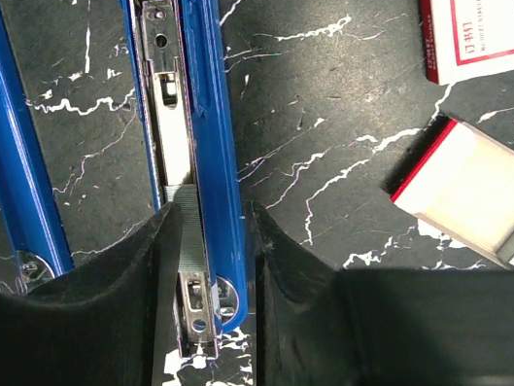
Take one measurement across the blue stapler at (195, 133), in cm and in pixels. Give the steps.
Real size ~ 3.1 cm
Edges: (146, 142), (230, 127)
Size in the image = sqrt((230 - 146)**2 + (142 - 127)**2) = 85 px
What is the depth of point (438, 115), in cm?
16.0
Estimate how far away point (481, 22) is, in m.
0.139
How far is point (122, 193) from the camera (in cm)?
18.3
